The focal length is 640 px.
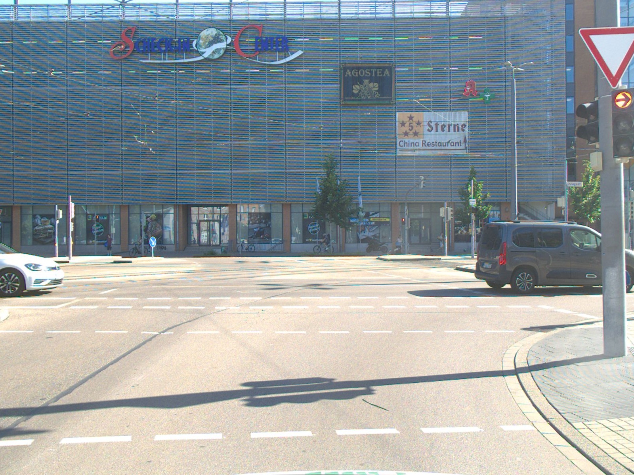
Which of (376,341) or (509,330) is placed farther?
(509,330)

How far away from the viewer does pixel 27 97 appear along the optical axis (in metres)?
63.1

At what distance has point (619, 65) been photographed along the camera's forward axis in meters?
7.96

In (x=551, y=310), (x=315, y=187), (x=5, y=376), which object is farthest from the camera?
(x=315, y=187)

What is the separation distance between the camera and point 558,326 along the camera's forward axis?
1108 centimetres

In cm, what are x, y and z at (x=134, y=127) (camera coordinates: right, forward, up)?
(-1799, 6299, 1030)

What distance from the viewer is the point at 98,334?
944 cm

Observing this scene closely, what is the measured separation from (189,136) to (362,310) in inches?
2082

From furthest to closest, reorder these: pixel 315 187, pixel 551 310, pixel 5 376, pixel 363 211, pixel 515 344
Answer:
pixel 315 187, pixel 363 211, pixel 551 310, pixel 515 344, pixel 5 376

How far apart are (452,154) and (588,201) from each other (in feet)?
45.0

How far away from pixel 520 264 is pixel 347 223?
38826mm

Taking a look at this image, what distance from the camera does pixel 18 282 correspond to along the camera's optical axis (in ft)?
48.6

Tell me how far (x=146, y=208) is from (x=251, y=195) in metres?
10.6

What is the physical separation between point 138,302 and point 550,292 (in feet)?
33.6

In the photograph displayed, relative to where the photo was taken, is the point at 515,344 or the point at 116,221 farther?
the point at 116,221

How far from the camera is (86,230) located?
63.7 metres

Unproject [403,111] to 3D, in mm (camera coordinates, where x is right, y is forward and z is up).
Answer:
(8419, 62335, 11744)

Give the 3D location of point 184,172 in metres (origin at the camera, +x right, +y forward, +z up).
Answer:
(-12.95, 62.87, 6.09)

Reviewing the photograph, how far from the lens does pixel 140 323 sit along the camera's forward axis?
10.7 metres

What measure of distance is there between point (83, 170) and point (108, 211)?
176 inches

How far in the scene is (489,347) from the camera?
29.4 ft

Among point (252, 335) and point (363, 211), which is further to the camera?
point (363, 211)

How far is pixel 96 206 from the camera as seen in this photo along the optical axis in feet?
209
